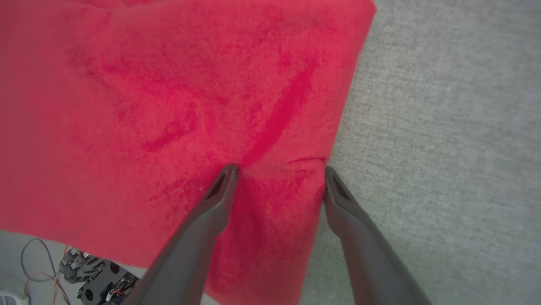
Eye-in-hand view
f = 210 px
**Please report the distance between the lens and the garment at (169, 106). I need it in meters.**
0.111m.

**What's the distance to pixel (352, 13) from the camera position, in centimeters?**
8.2cm.

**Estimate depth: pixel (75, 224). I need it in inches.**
5.2in.

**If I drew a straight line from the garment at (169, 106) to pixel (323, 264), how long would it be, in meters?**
0.115m.

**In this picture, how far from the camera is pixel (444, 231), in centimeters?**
8.7cm.

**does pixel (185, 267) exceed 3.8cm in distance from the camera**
Yes.

